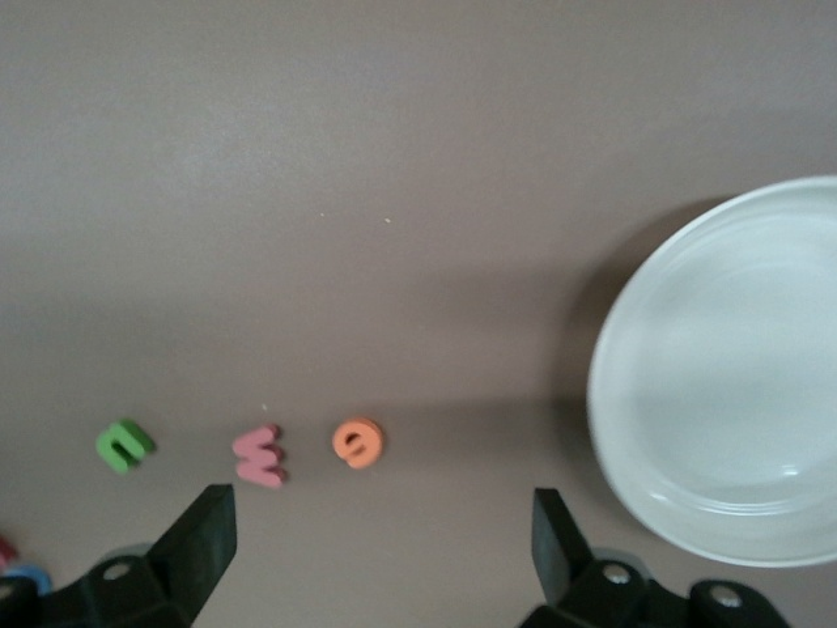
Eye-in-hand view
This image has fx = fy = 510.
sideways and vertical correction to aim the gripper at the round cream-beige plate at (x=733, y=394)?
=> right 17.7 cm / up 0.6 cm
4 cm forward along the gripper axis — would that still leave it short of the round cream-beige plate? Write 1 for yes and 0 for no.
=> 1
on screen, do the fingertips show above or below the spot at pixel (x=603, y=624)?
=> above
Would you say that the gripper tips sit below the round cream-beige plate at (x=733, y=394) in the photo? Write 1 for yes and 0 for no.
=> 1
